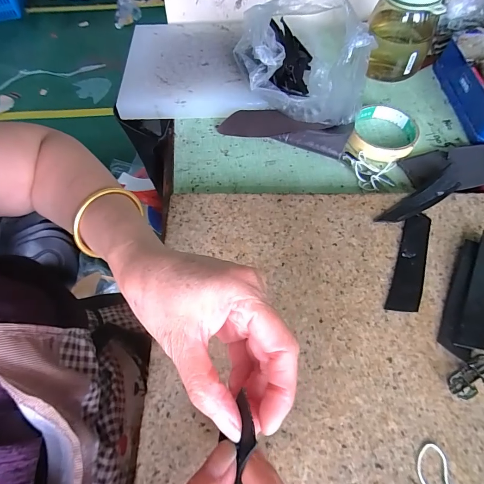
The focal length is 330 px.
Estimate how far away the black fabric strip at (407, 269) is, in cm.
31.8
